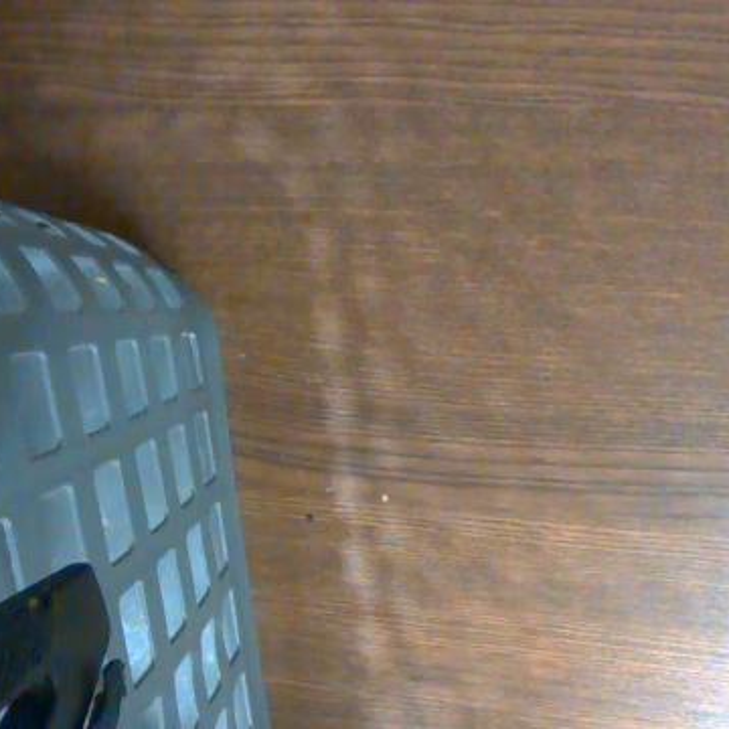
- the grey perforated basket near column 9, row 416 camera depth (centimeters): 15.2
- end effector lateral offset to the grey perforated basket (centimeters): 9.9 to the left
